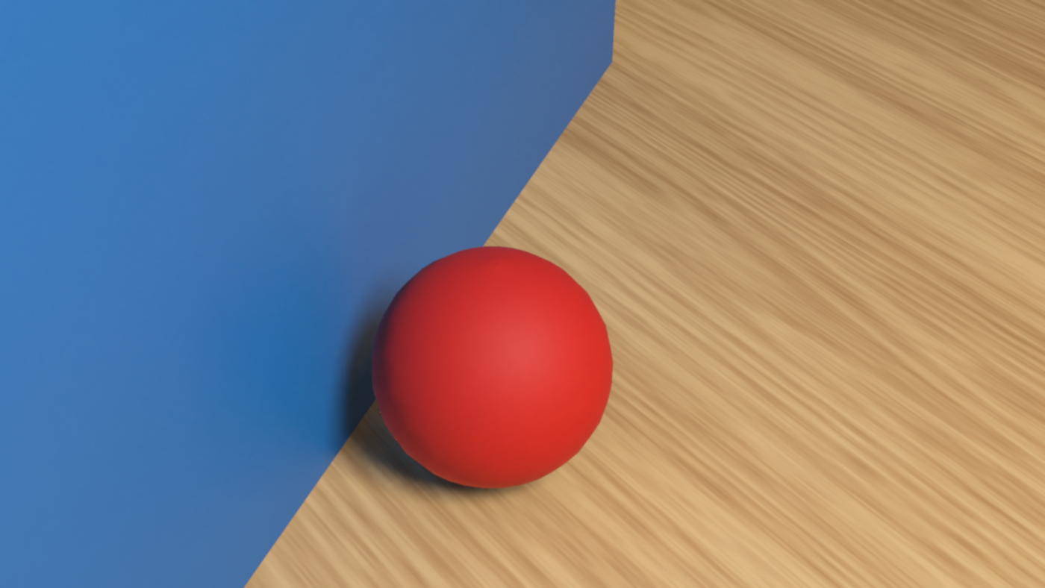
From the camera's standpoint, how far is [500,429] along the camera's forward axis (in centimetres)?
34.3

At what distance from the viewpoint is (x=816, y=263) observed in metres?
0.45

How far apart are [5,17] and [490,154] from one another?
226mm

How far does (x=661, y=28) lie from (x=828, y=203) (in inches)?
4.82

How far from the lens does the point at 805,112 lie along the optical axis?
52.9 centimetres

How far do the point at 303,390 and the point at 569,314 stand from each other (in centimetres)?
5.5

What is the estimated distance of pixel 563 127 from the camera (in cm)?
51.3

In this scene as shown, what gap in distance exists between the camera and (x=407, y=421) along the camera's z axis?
1.146 ft

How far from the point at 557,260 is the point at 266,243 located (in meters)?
0.14

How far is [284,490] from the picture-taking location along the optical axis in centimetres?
35.3

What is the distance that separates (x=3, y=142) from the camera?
0.23 metres

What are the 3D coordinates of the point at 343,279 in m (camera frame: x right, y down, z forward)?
(-0.036, -0.003, 0.363)

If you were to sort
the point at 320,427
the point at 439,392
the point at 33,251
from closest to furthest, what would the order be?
the point at 33,251 < the point at 439,392 < the point at 320,427

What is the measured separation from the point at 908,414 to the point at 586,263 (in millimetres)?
94

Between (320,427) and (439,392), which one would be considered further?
(320,427)

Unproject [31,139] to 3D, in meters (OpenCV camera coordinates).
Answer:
(-0.066, -0.021, 0.240)

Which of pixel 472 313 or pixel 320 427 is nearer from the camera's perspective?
pixel 472 313

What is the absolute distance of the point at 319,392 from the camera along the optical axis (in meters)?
0.36

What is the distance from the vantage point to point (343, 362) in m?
0.37

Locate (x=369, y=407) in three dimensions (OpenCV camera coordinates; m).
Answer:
(-0.034, 0.025, 0.393)

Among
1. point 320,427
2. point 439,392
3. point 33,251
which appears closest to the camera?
point 33,251

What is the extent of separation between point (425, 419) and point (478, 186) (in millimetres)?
109

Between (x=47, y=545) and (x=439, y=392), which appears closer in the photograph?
(x=47, y=545)
